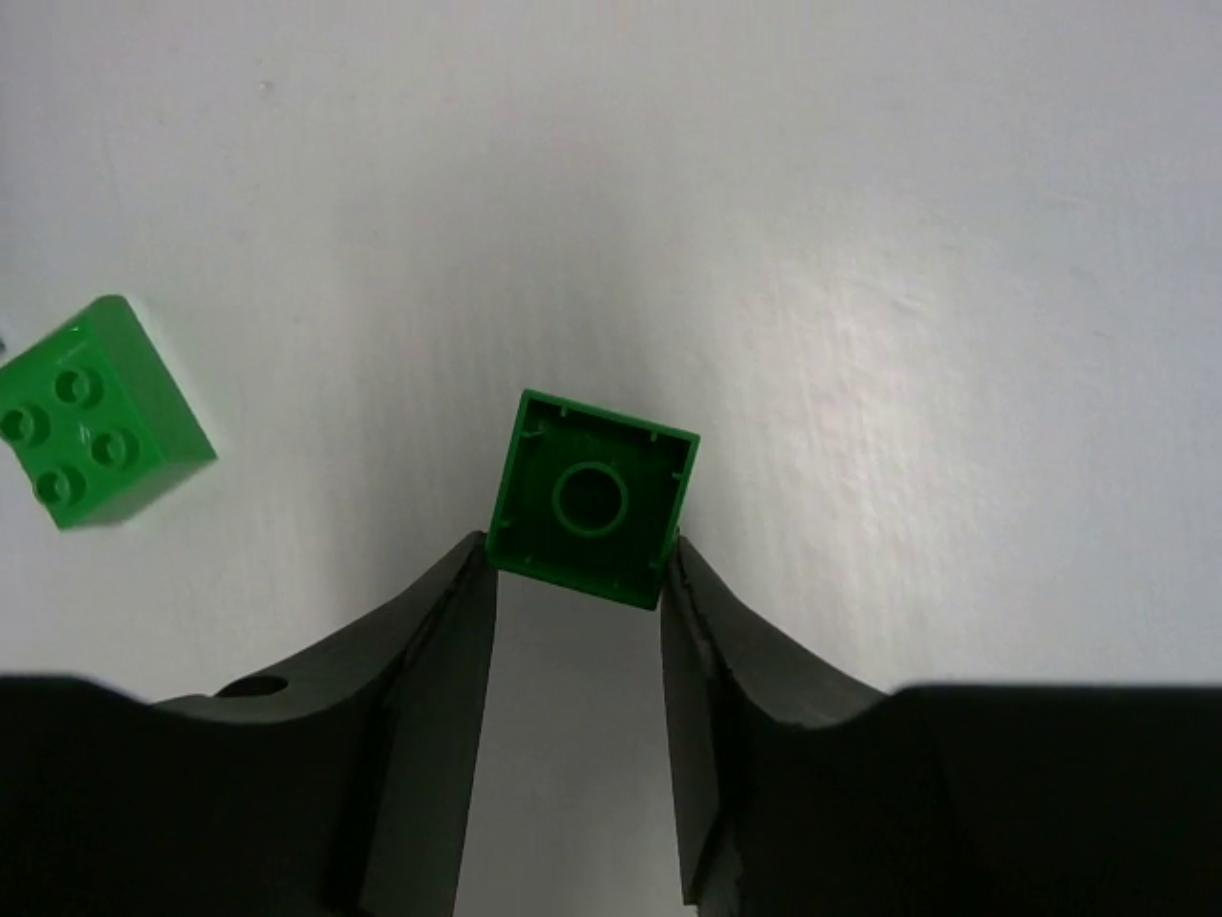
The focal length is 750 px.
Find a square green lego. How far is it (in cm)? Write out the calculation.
Position in the image: (92, 436)
Endpoints: (45, 336), (145, 505)
Span in the image = √((145 − 45)² + (505 − 336)²) = 196 px
True span ≈ 4.4 cm
Depth = focal length × true span / span in the image = 750 × 4.4 / 196 = 16.8 cm
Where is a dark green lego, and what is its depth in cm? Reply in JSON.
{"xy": [592, 501], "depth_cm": 13.2}
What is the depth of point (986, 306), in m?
0.159
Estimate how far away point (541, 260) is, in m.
0.170
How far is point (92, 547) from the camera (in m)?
0.187
